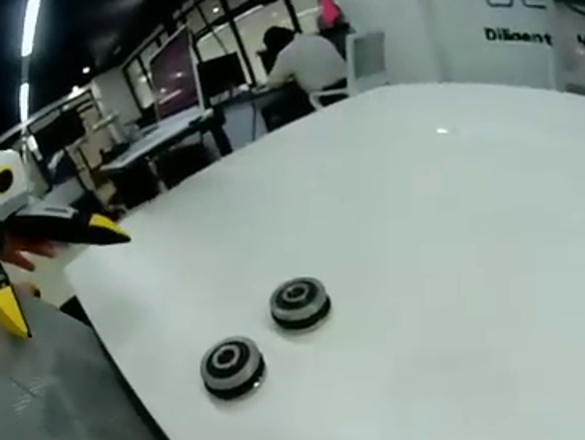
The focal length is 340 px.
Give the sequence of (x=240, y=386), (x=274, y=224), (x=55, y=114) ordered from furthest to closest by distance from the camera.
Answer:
1. (x=55, y=114)
2. (x=274, y=224)
3. (x=240, y=386)

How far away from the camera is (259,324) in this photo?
251mm

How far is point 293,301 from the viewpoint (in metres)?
0.231

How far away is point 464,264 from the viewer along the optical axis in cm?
24.4

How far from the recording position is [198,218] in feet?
1.559

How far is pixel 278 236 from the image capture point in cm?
36.0

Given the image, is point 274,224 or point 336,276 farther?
point 274,224

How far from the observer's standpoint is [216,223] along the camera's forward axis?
0.439 meters

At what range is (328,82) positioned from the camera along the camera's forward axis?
1.955m

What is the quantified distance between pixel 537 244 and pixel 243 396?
26.8 cm

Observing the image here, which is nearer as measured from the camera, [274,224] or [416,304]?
[416,304]

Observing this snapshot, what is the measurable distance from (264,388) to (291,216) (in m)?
0.224

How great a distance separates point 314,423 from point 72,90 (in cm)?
545.3

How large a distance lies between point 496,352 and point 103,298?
0.414 metres

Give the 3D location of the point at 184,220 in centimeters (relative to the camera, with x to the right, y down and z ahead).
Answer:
(-16.1, -0.3, 48.9)

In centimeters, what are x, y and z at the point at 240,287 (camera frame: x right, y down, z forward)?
(-4.7, 6.0, 30.0)

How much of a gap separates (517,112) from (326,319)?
2.076 feet

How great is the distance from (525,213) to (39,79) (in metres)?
4.978

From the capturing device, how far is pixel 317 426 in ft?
0.537

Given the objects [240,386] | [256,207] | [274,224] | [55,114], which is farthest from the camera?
[55,114]

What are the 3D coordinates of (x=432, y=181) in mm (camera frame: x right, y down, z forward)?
(165, -50, 379)

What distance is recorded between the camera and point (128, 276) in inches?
15.47

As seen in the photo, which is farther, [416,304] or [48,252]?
[48,252]
